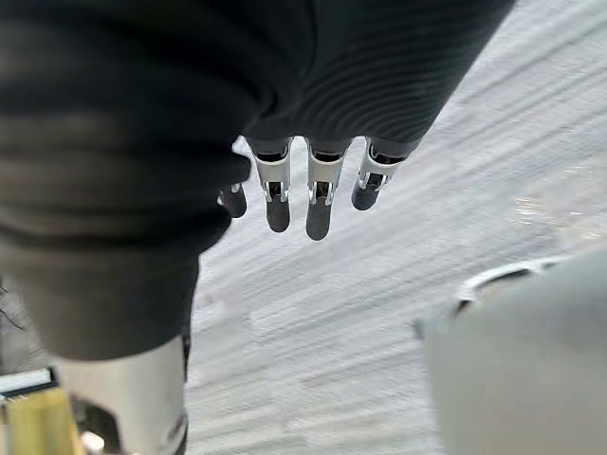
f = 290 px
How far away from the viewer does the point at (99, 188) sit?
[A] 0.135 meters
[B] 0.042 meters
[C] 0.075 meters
B
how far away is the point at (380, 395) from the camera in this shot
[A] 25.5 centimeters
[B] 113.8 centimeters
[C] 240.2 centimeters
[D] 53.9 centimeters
D
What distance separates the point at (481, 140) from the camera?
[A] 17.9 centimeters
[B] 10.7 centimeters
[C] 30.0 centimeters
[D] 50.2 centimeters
D
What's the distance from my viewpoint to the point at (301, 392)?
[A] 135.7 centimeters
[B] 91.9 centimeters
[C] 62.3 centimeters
C
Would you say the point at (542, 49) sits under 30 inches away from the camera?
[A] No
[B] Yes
B
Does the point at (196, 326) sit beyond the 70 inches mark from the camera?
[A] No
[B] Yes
A
